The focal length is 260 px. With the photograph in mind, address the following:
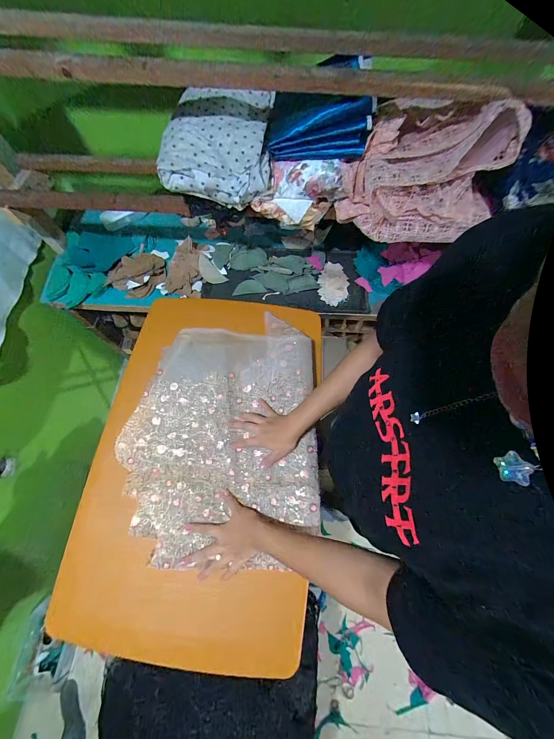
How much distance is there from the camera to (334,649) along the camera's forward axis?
0.997m

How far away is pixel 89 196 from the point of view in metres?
0.641

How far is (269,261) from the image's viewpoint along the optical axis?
0.864 meters

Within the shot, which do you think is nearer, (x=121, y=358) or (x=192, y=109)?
(x=192, y=109)

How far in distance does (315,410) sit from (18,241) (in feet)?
3.307

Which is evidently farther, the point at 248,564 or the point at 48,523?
the point at 48,523

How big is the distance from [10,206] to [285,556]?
0.988 m

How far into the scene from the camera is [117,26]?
0.453 metres

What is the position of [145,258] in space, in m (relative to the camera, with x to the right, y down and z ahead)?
(-0.440, -0.371, 0.886)

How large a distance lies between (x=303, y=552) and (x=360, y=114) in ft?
2.437

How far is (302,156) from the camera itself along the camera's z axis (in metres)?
0.530

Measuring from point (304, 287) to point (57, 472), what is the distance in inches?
51.36

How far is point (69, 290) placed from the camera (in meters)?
0.825

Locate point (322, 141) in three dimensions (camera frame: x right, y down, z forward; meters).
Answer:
(0.087, -0.435, 0.506)

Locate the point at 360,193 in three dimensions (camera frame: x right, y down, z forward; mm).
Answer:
(177, -374, 565)

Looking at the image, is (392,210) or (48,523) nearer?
(392,210)

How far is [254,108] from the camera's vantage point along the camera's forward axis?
558 millimetres

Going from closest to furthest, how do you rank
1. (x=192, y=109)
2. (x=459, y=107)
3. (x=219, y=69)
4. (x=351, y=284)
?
(x=219, y=69), (x=459, y=107), (x=192, y=109), (x=351, y=284)

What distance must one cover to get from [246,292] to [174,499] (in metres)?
0.605

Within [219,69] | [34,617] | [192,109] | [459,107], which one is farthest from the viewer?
[34,617]

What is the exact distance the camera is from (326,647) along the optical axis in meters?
1.001

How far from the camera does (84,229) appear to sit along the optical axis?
0.912 meters

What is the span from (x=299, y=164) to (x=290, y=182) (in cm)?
3.7
